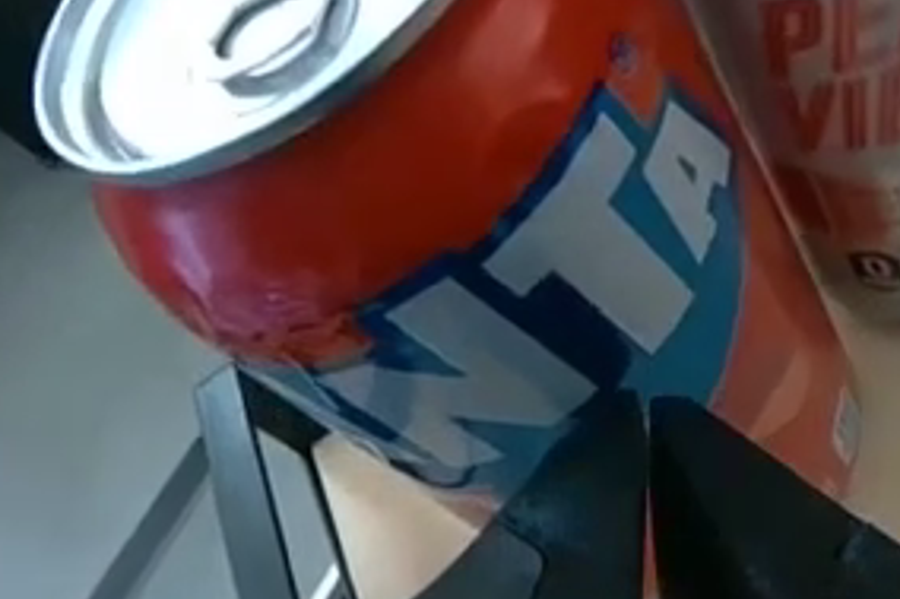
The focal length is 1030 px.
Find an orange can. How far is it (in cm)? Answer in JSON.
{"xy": [385, 103], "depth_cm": 8.4}
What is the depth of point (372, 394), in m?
0.101
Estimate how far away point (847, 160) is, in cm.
13.8
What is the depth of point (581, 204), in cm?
9.2
